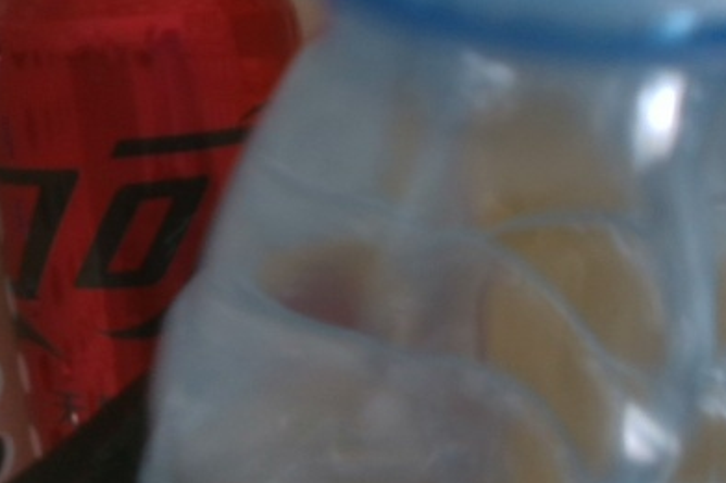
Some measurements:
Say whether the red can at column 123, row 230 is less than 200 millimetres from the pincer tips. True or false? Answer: true
